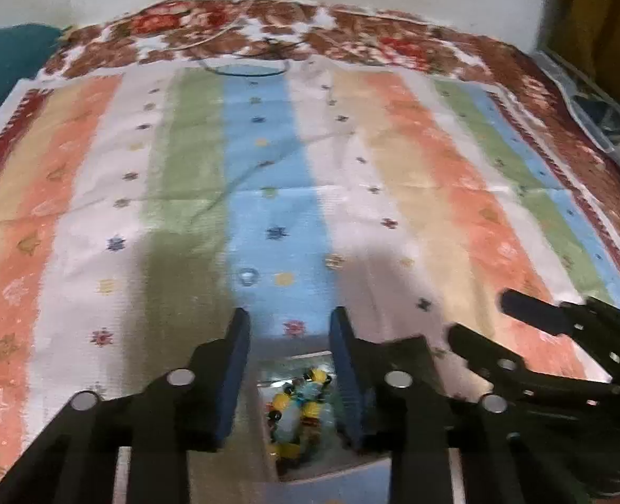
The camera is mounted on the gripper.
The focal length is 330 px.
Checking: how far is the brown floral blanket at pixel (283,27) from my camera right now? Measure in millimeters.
716 mm
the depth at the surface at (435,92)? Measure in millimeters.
673 mm
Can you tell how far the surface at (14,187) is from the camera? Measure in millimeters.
335 mm
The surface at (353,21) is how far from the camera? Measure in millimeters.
750 mm
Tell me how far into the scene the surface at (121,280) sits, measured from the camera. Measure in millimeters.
296 mm
